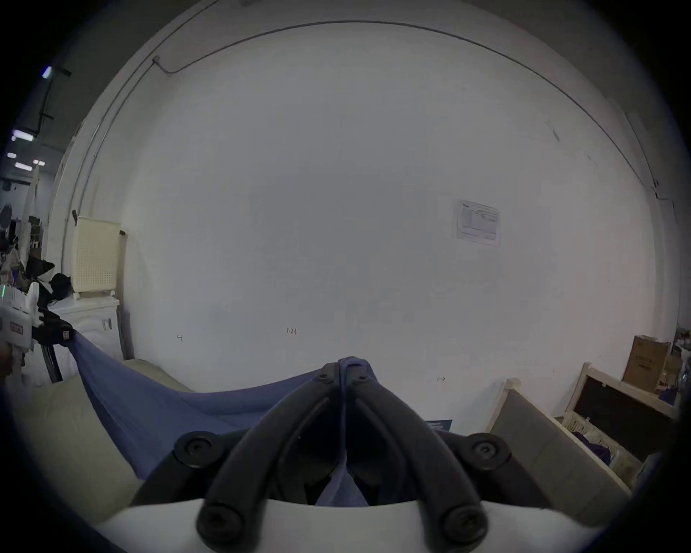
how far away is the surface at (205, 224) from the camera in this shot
About 787 millimeters.
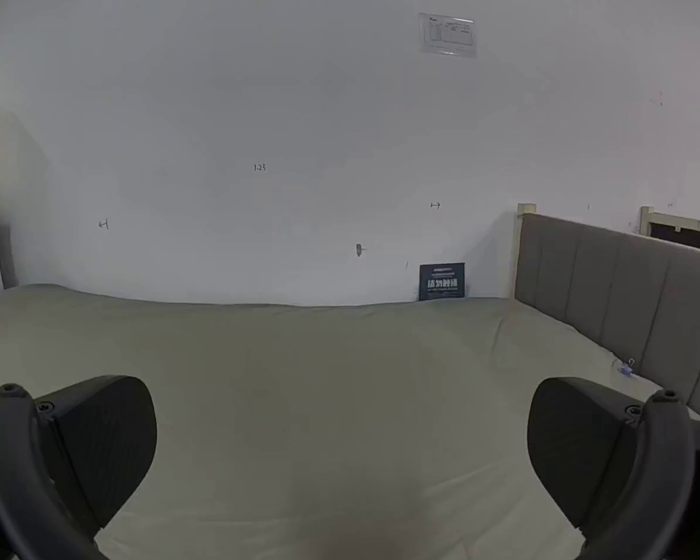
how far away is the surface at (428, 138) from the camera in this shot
About 1072 millimeters.
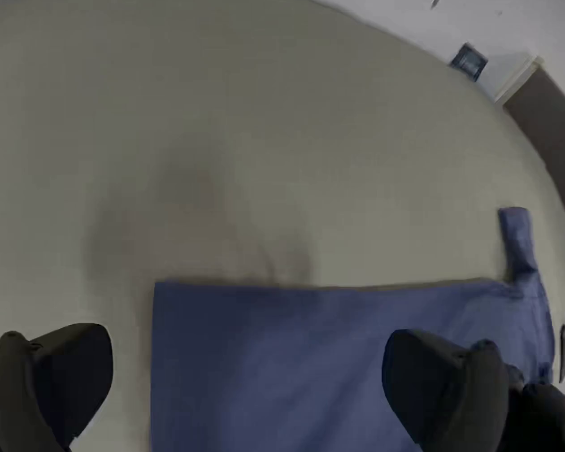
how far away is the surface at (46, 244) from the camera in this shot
About 122 millimeters.
